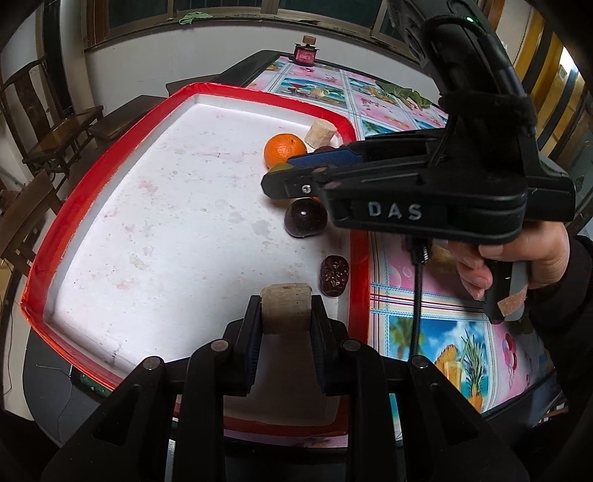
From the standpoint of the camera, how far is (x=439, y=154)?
0.077 metres

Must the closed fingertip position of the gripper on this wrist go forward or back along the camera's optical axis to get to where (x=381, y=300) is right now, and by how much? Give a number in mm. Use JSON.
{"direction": "forward", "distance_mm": 22}

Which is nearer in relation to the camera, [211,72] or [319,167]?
[319,167]

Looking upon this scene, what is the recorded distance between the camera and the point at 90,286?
0.109 metres

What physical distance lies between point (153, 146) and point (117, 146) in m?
0.048

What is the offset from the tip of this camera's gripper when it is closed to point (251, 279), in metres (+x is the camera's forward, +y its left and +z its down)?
(0.008, 0.021, -0.013)

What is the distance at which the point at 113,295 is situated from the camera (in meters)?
0.112

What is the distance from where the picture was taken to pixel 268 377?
0.361ft

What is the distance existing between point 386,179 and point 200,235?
0.120 metres

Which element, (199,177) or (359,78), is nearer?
(199,177)

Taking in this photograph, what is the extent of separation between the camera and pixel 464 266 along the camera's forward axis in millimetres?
112

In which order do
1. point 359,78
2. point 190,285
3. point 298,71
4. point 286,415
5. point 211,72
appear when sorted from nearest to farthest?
1. point 286,415
2. point 190,285
3. point 298,71
4. point 359,78
5. point 211,72

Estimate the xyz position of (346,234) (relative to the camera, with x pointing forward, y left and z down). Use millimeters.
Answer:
(172, -47, -7)

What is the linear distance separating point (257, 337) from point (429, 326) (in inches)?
5.38

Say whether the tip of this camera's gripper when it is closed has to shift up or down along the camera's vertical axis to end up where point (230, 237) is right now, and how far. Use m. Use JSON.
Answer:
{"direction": "up", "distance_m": 0.039}

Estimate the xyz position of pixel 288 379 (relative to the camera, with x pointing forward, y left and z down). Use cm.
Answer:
(11.1, -0.2, 7.6)

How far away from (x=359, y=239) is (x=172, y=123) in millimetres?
230

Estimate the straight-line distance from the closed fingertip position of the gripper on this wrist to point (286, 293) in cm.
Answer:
2.3

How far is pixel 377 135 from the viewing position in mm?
139

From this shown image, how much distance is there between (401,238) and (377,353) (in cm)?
14.3

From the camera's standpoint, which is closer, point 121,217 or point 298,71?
point 121,217

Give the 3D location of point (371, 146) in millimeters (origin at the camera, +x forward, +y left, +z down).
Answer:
(138, -59, -65)

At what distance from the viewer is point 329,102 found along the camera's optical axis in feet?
1.087

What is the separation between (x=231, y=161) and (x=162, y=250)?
0.102 m

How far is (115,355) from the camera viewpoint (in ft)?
0.309

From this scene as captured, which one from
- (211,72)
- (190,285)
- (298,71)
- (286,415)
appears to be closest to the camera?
(286,415)

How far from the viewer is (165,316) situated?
11.5cm
